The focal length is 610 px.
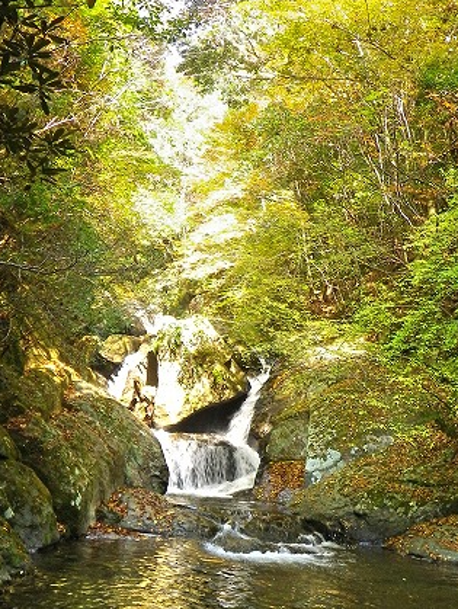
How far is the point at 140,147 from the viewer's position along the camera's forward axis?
15470 mm

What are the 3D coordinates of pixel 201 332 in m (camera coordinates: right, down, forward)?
(-1.00, 1.02, 22.51)

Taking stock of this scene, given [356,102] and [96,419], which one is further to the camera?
[356,102]

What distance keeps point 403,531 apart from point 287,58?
1304 centimetres

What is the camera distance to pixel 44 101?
3.95m

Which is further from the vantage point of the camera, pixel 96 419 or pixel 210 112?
pixel 210 112

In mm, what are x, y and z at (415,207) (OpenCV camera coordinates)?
(4897, -2558, 16098)

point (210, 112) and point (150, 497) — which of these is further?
point (210, 112)

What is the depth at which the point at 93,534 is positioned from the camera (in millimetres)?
10217

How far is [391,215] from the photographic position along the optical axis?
15.5 meters

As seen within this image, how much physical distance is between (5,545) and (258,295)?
11934 mm

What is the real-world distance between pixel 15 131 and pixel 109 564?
636cm

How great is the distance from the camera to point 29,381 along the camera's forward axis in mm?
11884

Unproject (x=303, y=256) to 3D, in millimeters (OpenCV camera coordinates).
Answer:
(2383, -1533, 19696)

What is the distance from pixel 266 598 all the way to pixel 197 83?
60.8 ft

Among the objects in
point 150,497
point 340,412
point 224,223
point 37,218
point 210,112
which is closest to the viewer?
point 37,218

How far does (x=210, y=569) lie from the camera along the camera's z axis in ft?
28.4

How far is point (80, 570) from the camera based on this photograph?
309 inches

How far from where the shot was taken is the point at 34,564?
7.77m

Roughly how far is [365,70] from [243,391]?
12.0m

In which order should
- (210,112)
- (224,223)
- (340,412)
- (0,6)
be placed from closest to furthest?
1. (0,6)
2. (340,412)
3. (224,223)
4. (210,112)

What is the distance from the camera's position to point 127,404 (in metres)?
21.5

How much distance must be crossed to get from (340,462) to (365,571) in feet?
17.2
